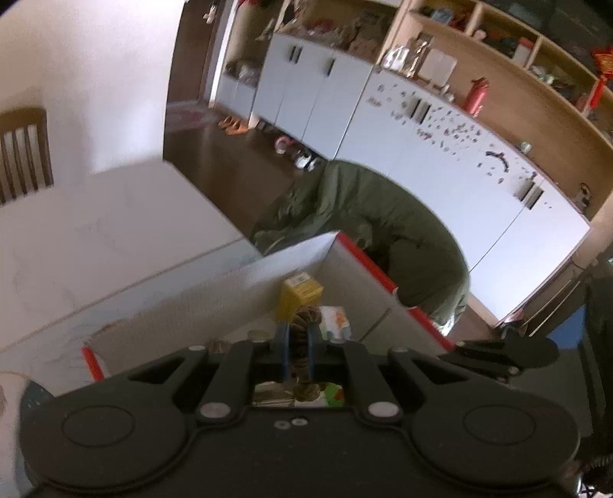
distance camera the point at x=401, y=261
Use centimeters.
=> It's about 62.3 cm away.
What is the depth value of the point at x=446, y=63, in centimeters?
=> I'd estimate 137.5 cm.
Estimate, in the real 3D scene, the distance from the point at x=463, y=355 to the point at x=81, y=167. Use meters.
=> It comes to 1.368 m.
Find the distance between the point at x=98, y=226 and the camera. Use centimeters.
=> 34.7 cm or so.
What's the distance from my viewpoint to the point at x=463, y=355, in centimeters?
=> I'd say 17.9 cm.
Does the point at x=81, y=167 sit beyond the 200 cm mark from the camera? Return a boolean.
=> False
